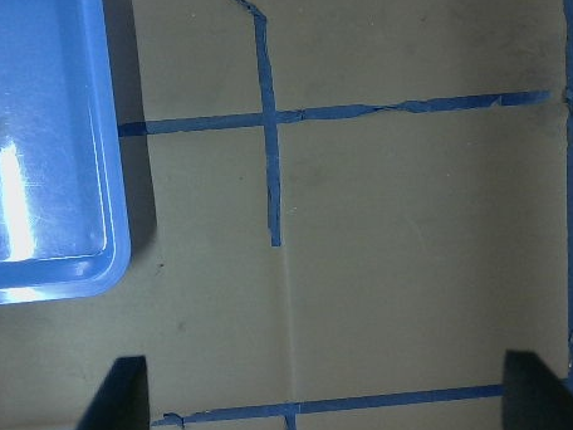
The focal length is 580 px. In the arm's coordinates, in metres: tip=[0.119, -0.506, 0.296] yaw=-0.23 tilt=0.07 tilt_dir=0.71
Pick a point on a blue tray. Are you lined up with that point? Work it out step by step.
Blue tray: pixel (1, 200)
Where the gripper would land: (283, 212)
Error right in the picture: about -0.216 m
Error up in the picture: about 0.016 m
Picture right, in the arm's axes = (cos(yaw), sin(yaw)) = (cos(-0.23), sin(-0.23)) = (0.974, -0.228)
Picture up, in the arm's axes = (-sin(yaw), cos(yaw)) = (0.228, 0.974)
Move = error right * picture right + error up * picture up = -0.216 * (0.974, -0.228) + 0.016 * (0.228, 0.974) = (-0.207, 0.065) m
Target = tip + move = (0.119, -0.506) + (-0.207, 0.065) = (-0.088, -0.441) m
Length of the move = sqrt((-0.207)^2 + 0.065^2) = 0.217 m
Lined up (within 0.02 m)? 0.217 >= 0.02, so no
